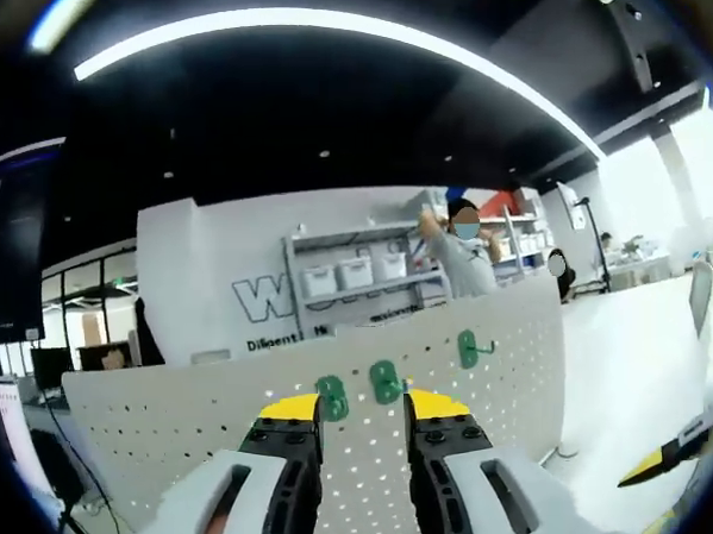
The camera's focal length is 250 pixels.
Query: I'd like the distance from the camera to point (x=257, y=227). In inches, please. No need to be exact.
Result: Looks like 105 in.
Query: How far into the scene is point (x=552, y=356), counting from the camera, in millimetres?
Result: Its depth is about 301 mm.
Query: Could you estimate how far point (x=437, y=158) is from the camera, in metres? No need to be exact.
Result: Point (x=437, y=158) sits about 2.86 m away.
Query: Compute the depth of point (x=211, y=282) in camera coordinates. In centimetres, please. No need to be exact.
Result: The camera is 237 cm from point (x=211, y=282).
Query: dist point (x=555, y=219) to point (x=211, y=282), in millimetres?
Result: Roughly 5859 mm.
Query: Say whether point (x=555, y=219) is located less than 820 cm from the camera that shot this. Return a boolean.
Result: true
